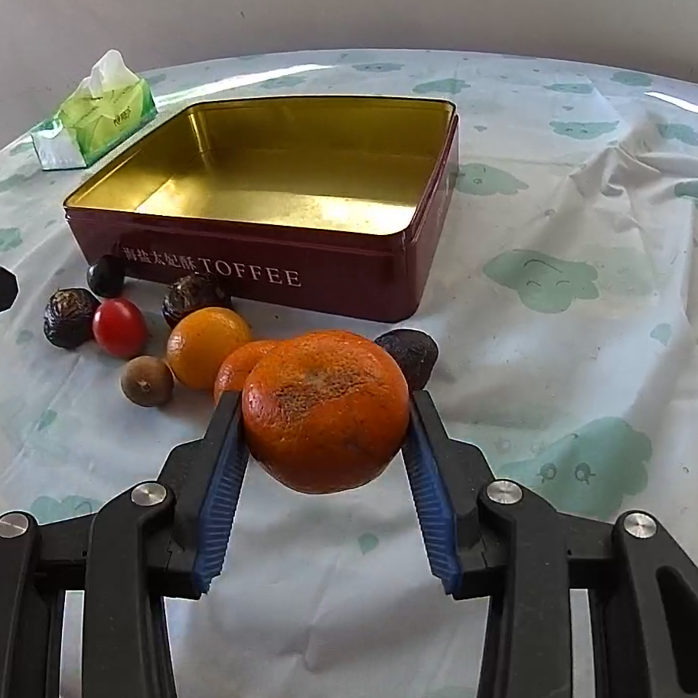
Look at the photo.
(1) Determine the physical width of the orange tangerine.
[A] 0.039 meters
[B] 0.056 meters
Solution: [A]
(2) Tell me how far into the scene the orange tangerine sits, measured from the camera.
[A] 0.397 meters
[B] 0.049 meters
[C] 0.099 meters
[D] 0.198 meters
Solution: [C]
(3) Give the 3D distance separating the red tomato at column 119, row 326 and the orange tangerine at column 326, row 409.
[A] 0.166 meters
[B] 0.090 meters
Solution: [A]
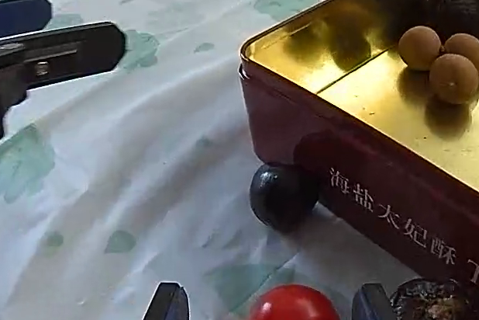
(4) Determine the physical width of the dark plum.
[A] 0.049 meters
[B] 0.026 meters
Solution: [B]
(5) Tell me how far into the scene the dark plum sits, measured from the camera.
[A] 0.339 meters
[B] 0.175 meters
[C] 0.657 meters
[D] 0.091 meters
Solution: [B]
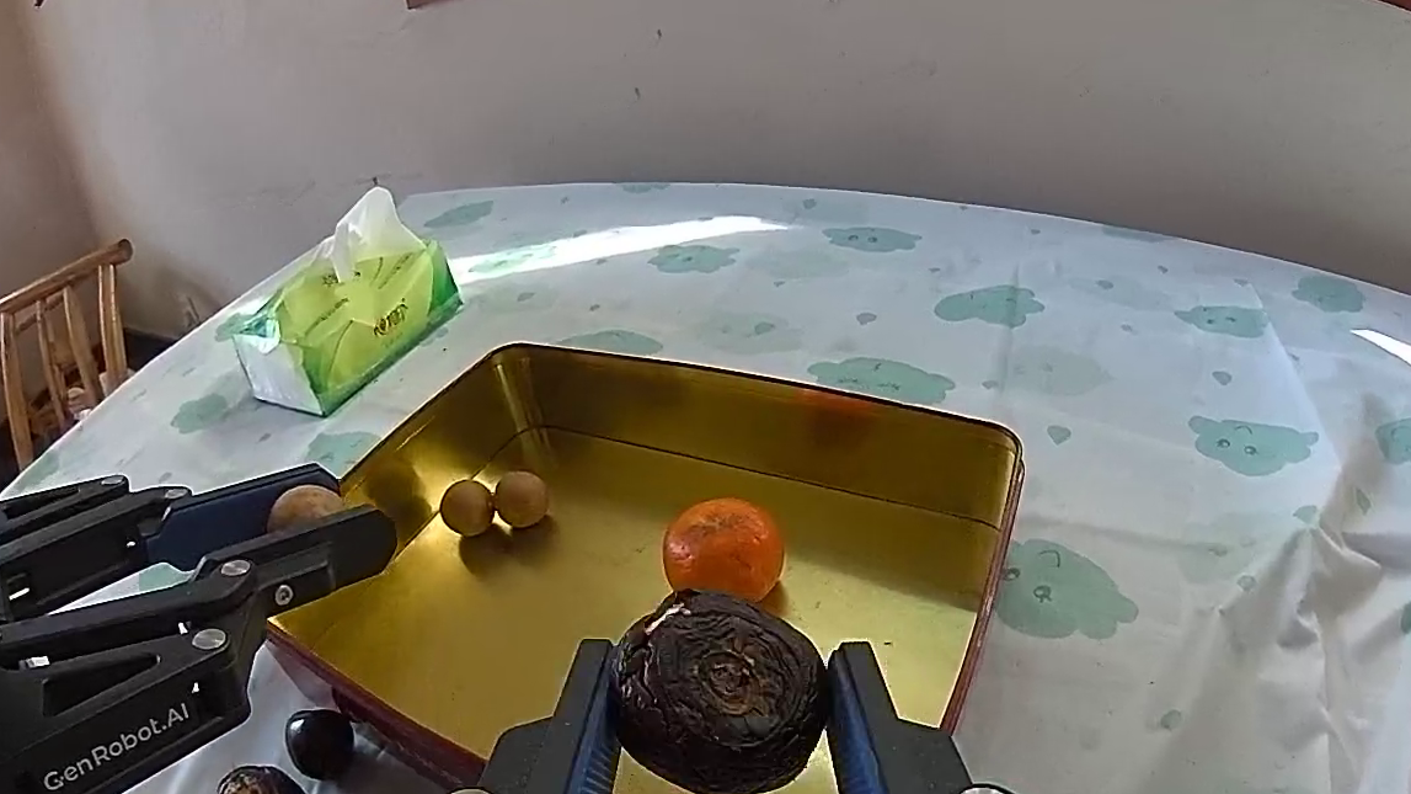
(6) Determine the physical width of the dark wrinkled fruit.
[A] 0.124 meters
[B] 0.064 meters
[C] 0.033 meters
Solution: [C]
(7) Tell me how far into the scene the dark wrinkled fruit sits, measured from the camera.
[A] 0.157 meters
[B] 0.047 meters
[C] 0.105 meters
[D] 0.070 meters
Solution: [C]
